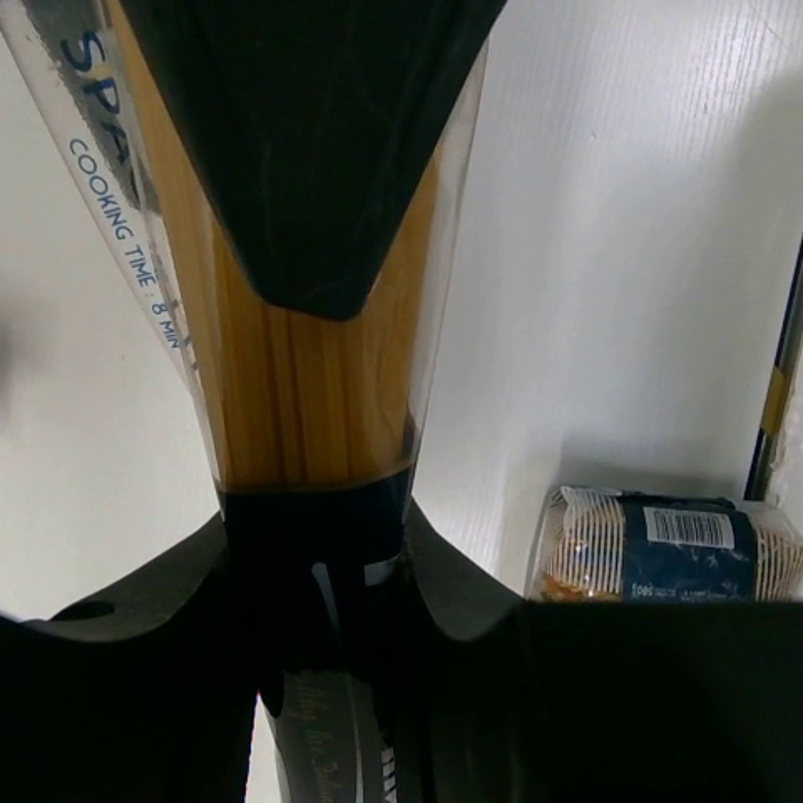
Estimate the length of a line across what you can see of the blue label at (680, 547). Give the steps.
Real size ~ 6.3 cm
Edges: (624, 547), (755, 547)
Size in pixels = 755 - 624 = 131 px
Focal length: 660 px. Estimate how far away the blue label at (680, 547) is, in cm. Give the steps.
Depth = focal length * real size / size in pixels = 660 * 6.3 / 131 = 31.7 cm
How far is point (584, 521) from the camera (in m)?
0.336
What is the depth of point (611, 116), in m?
0.354
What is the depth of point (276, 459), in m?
0.086
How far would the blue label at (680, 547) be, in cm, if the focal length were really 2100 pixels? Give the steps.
Depth = focal length * real size / size in pixels = 2100 * 6.3 / 131 = 101.0 cm
